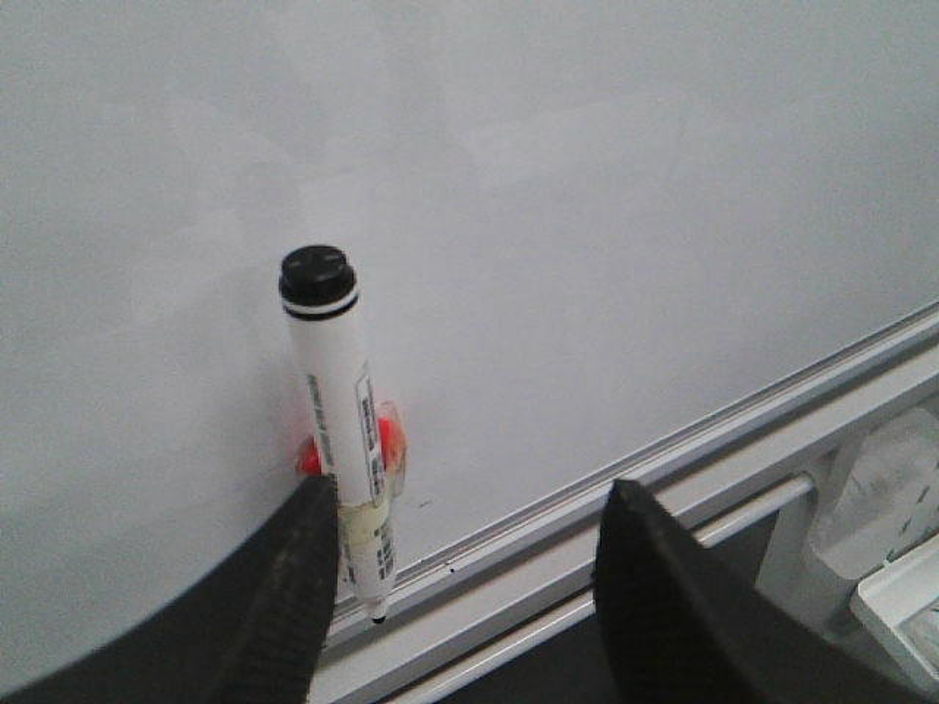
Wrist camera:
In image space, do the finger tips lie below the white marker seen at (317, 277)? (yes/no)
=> Yes.
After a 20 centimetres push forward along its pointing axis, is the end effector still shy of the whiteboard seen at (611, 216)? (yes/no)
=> no
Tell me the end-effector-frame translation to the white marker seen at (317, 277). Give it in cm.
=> That's 2.9 centimetres to the left, 3.1 centimetres up and 3.7 centimetres forward.
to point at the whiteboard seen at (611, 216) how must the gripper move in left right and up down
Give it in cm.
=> I'd say 4.1 centimetres to the right and 2.9 centimetres up.
